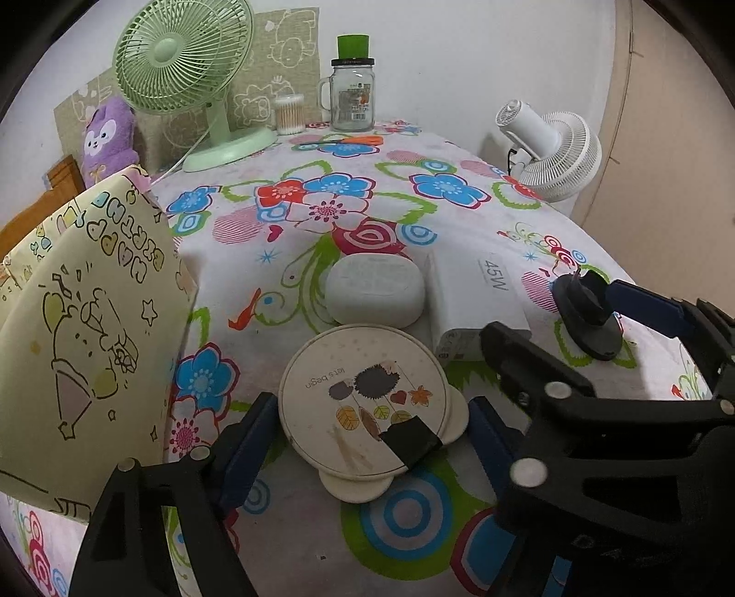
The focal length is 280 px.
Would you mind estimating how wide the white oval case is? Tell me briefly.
Maybe 51 millimeters.
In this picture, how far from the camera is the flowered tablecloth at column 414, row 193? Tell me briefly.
245 millimeters from the camera.
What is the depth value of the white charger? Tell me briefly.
The camera is 125 millimeters from the white charger.
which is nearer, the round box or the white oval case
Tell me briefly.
The round box, it seems.
